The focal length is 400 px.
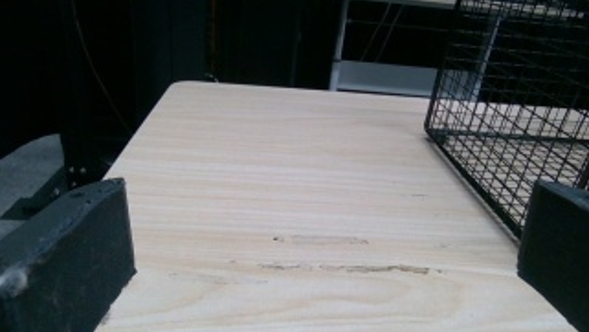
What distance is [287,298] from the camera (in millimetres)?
194

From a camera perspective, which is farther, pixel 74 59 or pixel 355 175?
pixel 74 59

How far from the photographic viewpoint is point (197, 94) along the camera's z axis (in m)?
0.454

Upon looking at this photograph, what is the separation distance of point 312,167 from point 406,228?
0.095 m

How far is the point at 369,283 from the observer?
21.0cm

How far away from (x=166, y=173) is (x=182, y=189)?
0.027 m

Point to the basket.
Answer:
(542, 83)

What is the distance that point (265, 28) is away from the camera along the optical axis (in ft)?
5.554

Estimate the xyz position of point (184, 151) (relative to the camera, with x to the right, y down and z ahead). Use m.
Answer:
(-0.090, -0.012, 0.327)

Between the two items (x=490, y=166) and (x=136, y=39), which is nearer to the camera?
(x=490, y=166)

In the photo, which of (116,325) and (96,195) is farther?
(116,325)

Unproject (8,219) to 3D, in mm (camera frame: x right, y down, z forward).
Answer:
(-837, 156, 1147)

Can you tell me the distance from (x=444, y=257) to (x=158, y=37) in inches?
56.51

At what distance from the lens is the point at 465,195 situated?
0.307m

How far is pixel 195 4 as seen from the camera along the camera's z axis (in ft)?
4.651

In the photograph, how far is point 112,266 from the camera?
0.075 metres

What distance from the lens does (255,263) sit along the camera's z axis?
21.4cm

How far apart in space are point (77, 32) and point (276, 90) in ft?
3.407
